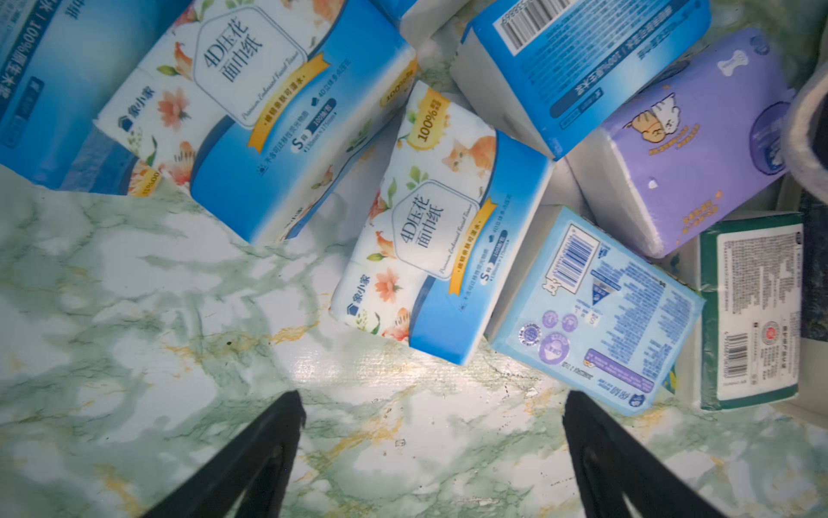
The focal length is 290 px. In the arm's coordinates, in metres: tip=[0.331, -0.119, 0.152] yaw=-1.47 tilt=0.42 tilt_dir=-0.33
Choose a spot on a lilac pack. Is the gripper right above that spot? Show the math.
Lilac pack: pixel (682, 153)
Spot straight below the gripper: (404, 328)
Error right in the image ≈ 0.180 m
Error up in the image ≈ 0.095 m
Image right, in the arm's axes = (cos(yaw), sin(yaw)) = (cos(-1.47), sin(-1.47)) = (0.101, -0.995)
Image up, in the arm's axes = (-sin(yaw), cos(yaw)) = (0.995, 0.101)
Move = error right × image right + error up × image up = 0.180 × (0.101, -0.995) + 0.095 × (0.995, 0.101) = (0.113, -0.170) m
New position = tip + move = (0.331, -0.119) + (0.113, -0.170) = (0.444, -0.289) m
Length of the move = √(0.113² + (-0.170)²) = 0.204 m
Lined up (within 0.02 m)? 0.204 ≥ 0.02, so no
